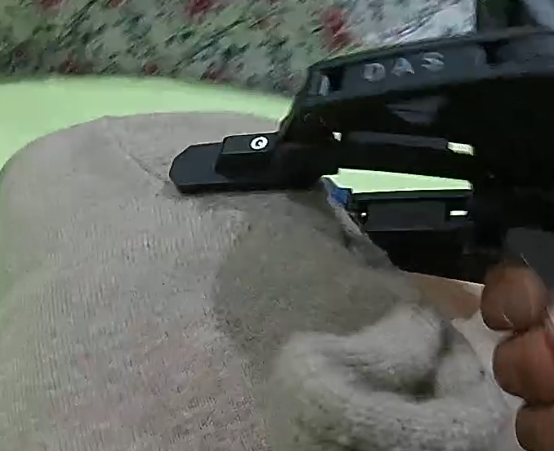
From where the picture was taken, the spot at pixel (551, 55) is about 3.8 inches away.
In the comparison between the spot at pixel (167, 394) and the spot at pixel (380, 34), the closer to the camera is the spot at pixel (167, 394).
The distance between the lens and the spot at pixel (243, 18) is 18.8 inches.
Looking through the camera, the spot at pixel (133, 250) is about 6.6 inches away.
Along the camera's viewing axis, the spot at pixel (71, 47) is 17.7 inches out.
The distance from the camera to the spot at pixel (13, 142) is 13.8 inches.
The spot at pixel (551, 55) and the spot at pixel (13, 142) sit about 14.5 inches from each other.
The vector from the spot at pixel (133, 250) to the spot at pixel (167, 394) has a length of 2.2 inches.
